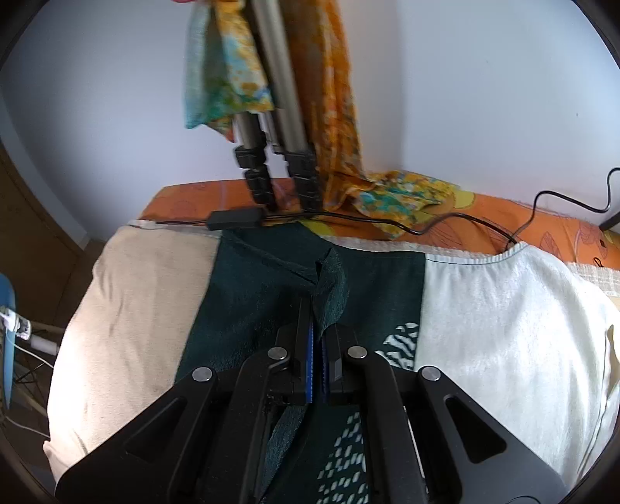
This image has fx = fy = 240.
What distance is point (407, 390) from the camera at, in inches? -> 2.4 in, roughly.
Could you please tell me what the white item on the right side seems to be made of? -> It seems to be made of woven fabric.
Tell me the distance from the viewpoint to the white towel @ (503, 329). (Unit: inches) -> Around 4.8 in.
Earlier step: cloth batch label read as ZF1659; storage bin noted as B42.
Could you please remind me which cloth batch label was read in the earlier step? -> It was ZF1659.
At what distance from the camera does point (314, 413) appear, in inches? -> Its depth is about 4.7 in.
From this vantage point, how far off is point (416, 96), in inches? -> Approximately 6.4 in.
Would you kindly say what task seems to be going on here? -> The gripper seems to be grasping or handling a piece of dark green cloth.
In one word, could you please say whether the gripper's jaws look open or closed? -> Closed
